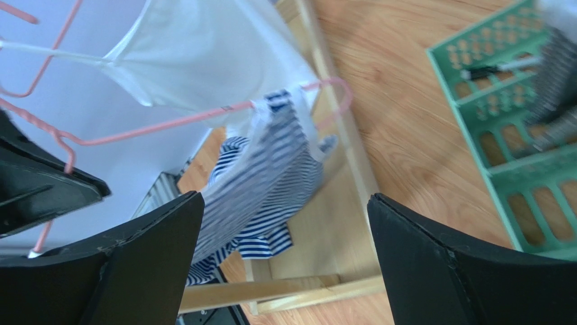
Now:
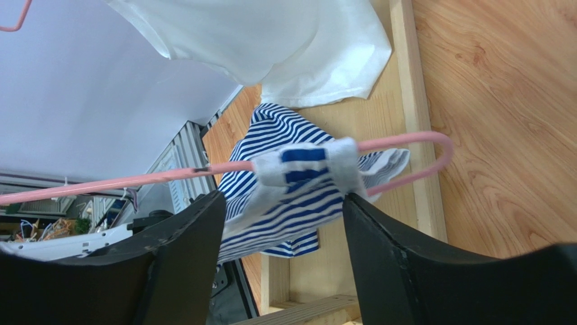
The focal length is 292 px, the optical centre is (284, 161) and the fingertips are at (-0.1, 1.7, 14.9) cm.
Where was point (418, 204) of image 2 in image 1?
[357, 185]
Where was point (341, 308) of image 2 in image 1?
[314, 276]
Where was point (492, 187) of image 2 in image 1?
[406, 161]
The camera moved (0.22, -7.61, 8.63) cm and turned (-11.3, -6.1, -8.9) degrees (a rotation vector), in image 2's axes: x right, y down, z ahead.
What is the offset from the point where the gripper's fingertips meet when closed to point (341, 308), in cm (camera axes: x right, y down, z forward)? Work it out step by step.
In image 1: (314, 276)
Lens distortion: small
Corrected for the turn = (314, 276) rotated by (11.3, 6.1, 8.9) degrees = (330, 220)
Disparity in y = 220 − 308 = -88 px
Pixels from centre = 220 − 161 = 59 px
Depth = (focal length × move down − pixels from centre × move ahead) / disparity = (292 × (-7.61) − 59 × 8.63) / (-88) = (-2222.12 − 509.17) / (-88) = -2731.29 / (-88) = 31.0 cm
Right of the camera = (x − centre x) × depth / focal length = (341 − 284) × 31.0 / 292 = 6.1 cm
Down from the camera = (y − centre y) × depth / focal length = (308 − 161) × 31.0 / 292 = 15.6 cm
From the fingertips = (right, down, depth) − fingertips = (6.1, 15.6, 31.0) − (-0.1, 1.7, 14.9) = (6.2, 13.9, 16.1) cm
If I closed now, would that point be between the fingertips? no
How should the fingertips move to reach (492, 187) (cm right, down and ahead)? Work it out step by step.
In image 1: (406, 161)
Lens distortion: small
Corrected for the turn = (406, 161) rotated by (11.3, 6.1, 8.9) degrees = (449, 124)
Disparity in y = 124 − 187 = -63 px
Pixels from centre = 124 − 161 = -37 px
Depth = (focal length × move down − pixels from centre × move ahead) / disparity = (292 × (-7.61) − (-37) × 8.63) / (-63) = (-2222.12 − (-319.31)) / (-63) = -1902.81 / (-63) = 30.2 cm
Right of the camera ≈ 21.8 cm
Down from the camera ≈ 2.7 cm
From the fingertips = (right, down, depth) − fingertips = (21.8, 2.7, 30.2) − (-0.1, 1.7, 14.9) = (21.9, 1.0, 15.3) cm
If I closed now, would that point be between the fingertips? no
